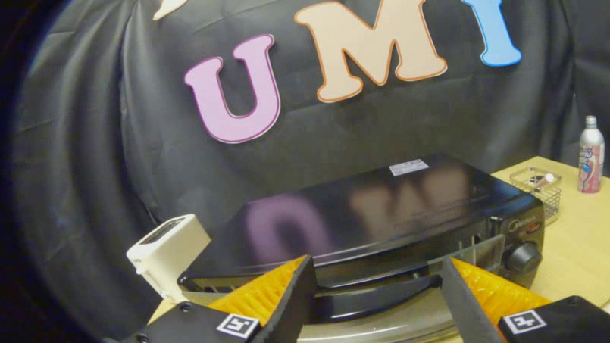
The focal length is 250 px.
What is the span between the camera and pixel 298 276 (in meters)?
0.12

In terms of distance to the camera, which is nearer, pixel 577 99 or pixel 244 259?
pixel 244 259

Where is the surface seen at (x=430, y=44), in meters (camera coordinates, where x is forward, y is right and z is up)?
(0.509, 0.302, 0.391)

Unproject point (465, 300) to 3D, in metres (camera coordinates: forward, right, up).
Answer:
(0.080, 0.066, -0.069)

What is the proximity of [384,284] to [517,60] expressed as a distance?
2.626 feet

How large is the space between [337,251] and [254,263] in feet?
0.24

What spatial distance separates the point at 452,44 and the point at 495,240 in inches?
25.27

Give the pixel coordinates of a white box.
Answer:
(166,253)

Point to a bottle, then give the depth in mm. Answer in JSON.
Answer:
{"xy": [589, 156], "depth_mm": 238}

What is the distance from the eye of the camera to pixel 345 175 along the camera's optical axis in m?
0.65

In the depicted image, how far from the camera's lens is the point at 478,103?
0.54m

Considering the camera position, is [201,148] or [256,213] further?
[201,148]

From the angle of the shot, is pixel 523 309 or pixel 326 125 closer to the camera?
pixel 523 309

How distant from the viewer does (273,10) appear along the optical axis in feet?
1.81

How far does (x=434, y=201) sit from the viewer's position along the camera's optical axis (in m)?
0.19

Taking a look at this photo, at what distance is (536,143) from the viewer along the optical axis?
52.6 cm

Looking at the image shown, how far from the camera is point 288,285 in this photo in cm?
11.4

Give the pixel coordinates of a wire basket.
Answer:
[541,187]

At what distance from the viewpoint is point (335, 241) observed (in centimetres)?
18.6

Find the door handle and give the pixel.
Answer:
[376,296]

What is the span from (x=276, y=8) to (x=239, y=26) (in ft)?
0.39
